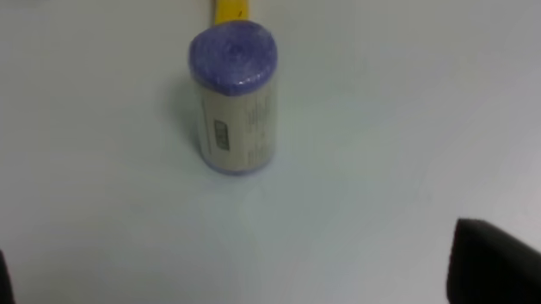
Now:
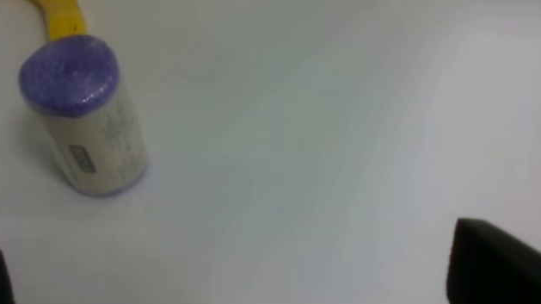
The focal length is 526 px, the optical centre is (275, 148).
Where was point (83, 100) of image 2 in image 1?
[240, 82]
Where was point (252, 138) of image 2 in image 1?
[379, 155]
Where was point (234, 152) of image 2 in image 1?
[358, 164]
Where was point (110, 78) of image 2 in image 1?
[268, 68]
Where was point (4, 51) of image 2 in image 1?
[173, 20]
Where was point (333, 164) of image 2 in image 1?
[456, 203]
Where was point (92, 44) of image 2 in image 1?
[259, 32]
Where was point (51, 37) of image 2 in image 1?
[217, 17]
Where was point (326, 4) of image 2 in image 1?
[487, 40]
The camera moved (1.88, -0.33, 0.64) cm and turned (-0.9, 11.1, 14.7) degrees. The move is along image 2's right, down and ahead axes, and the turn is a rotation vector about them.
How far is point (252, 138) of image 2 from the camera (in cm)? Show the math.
Match in image 1: (379, 155)
Lens distortion: small
Corrected for the turn = (379, 155) rotated by (0.9, -11.1, -14.7) degrees = (274, 134)
Parallax in x = 274 - 252 = 22 px
Pixels from centre = 274 - 275 = -1 px
Depth = (focal length * move right - pixels from centre * move ahead) / parallax = (526 * 1.88 - (-1) * 0.64) / 22 = (988.88 - (-0.64)) / 22 = 989.52 / 22 = 45.0 cm
